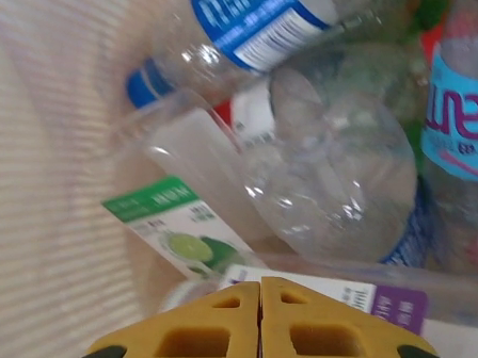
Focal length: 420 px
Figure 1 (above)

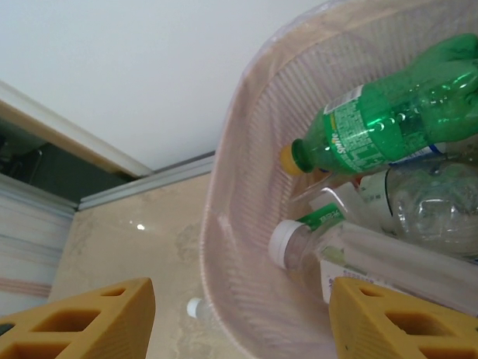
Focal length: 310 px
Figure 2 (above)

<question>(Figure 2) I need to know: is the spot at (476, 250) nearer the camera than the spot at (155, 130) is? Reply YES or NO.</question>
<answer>YES</answer>
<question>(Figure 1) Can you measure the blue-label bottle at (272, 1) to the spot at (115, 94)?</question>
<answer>Straight line: 9.9 cm.</answer>
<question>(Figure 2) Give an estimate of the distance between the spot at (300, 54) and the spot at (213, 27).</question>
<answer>My estimate is 27.7 cm.</answer>
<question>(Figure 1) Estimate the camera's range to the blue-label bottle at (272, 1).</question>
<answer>16.1 cm, roughly.</answer>
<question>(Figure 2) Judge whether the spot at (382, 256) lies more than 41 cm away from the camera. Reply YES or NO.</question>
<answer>NO</answer>
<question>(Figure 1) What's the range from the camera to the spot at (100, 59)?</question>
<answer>Around 21.3 cm.</answer>
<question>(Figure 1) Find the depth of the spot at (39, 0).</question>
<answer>Maybe 16.7 cm.</answer>
